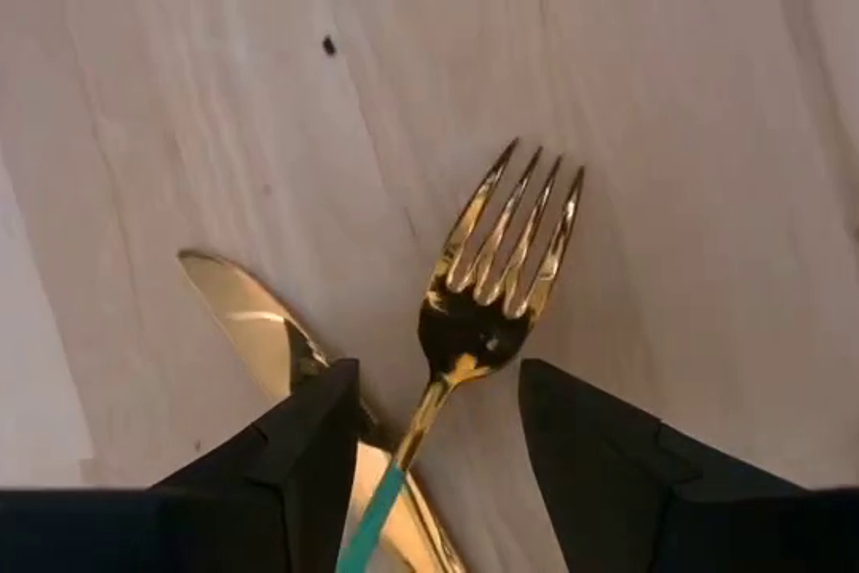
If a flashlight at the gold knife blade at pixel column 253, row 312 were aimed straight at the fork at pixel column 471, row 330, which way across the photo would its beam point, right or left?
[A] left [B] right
B
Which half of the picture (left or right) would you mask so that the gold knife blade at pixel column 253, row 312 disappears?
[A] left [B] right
A
